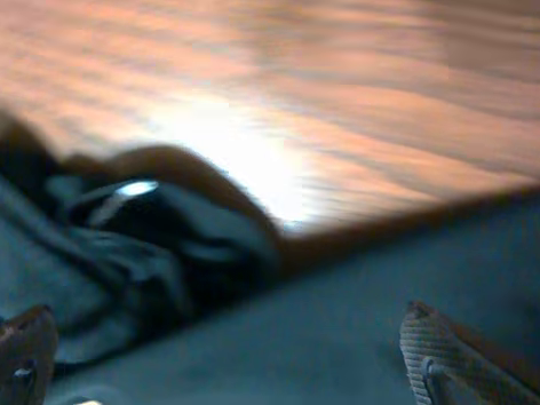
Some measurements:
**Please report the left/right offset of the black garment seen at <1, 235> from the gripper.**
Left: 0.138 m.

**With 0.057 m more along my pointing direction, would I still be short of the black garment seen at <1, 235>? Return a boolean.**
True

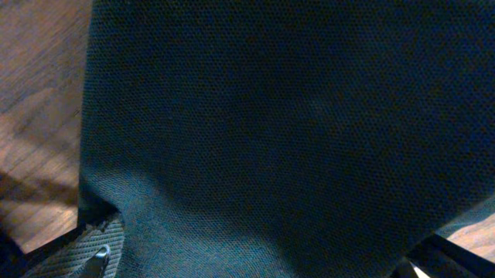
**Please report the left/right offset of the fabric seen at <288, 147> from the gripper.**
Right: 0.014 m.

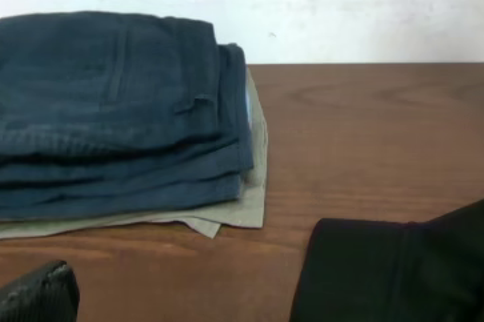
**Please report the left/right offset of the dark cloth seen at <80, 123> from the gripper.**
Left: 0.153 m.

